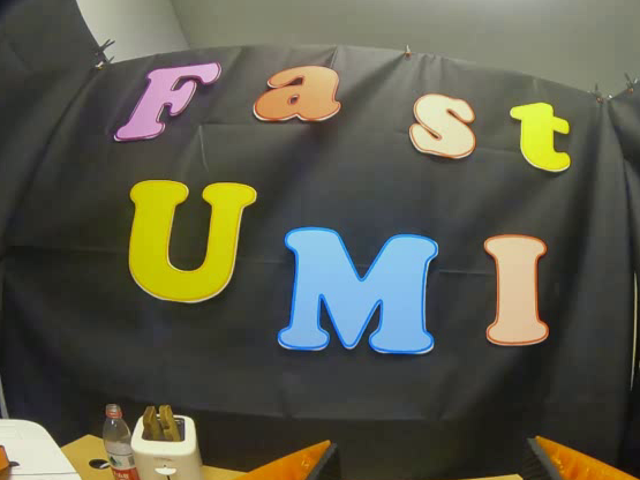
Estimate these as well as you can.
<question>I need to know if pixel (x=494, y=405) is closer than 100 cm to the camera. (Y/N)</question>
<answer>Y</answer>
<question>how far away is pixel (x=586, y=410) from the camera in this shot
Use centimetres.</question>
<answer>67.0</answer>
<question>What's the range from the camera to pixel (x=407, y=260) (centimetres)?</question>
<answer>84.8</answer>
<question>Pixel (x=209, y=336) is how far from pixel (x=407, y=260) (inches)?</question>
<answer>20.0</answer>
